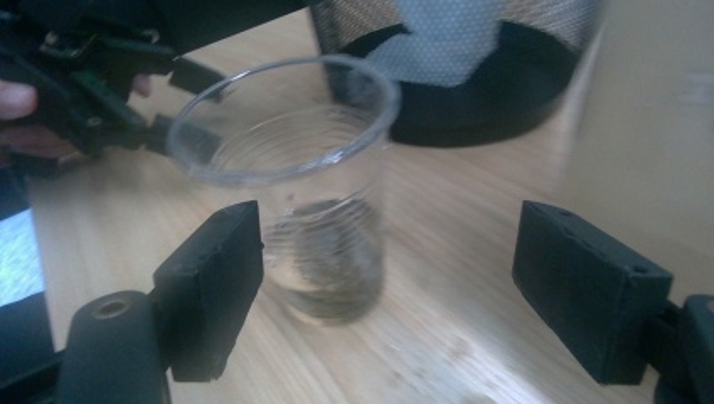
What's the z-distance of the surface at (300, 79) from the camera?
approx. 14.0 centimeters
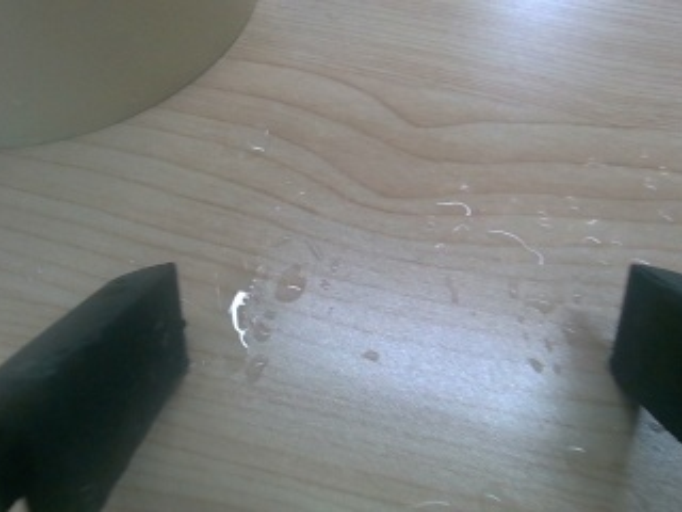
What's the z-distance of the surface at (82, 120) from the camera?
approx. 12.9 centimeters
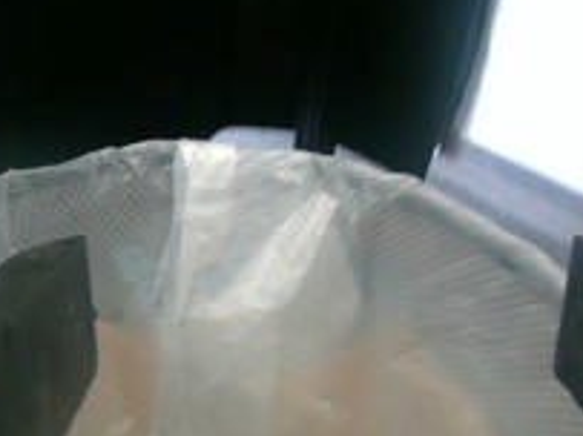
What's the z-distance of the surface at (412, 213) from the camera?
approx. 22.9 centimeters
